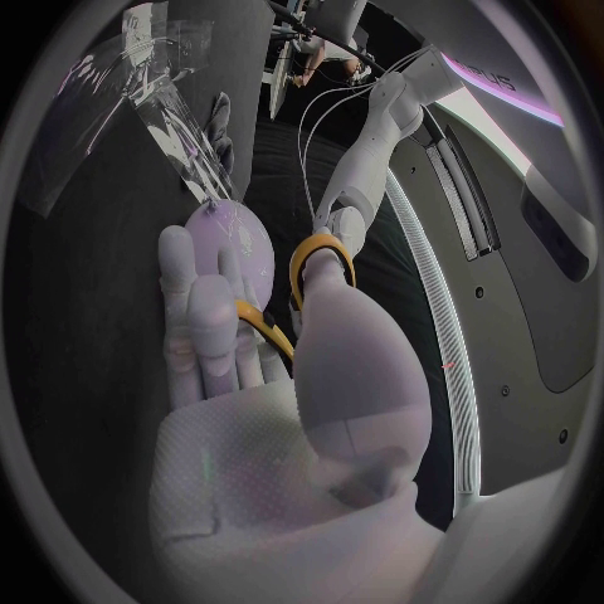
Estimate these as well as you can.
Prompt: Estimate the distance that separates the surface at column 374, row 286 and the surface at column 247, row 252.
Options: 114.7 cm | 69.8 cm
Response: 114.7 cm

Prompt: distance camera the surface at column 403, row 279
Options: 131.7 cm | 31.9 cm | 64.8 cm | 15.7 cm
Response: 131.7 cm

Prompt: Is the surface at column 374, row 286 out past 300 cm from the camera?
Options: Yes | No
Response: No

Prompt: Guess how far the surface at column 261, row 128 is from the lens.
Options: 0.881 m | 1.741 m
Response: 1.741 m

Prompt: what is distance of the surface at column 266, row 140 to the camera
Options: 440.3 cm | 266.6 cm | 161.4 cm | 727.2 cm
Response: 161.4 cm

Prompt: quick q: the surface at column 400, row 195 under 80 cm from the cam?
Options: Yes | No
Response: No

